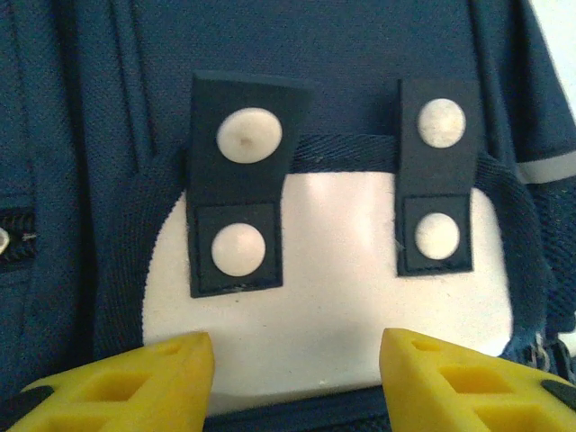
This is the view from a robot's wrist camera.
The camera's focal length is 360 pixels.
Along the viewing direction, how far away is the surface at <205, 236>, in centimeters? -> 8.7 centimeters
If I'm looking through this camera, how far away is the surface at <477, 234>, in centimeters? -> 11.5 centimeters
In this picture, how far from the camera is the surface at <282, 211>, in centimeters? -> 9.5 centimeters
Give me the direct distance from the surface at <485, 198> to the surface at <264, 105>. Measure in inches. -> 3.3 inches
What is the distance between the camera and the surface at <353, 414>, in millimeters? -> 100 millimeters
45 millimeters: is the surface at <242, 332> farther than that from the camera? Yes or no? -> yes
